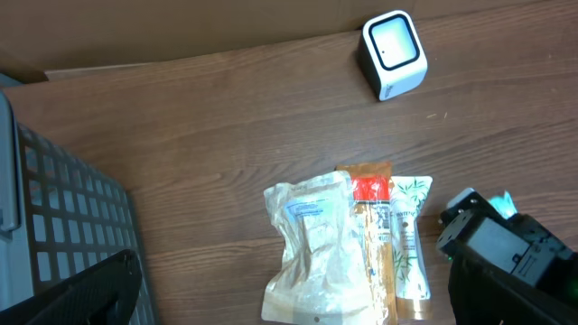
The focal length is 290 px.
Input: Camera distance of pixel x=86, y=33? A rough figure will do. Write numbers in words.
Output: fifty-five centimetres
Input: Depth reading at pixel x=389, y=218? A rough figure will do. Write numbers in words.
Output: forty-five centimetres
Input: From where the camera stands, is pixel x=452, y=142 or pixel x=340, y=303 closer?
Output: pixel x=340, y=303
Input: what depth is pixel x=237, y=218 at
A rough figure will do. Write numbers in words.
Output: fifty centimetres
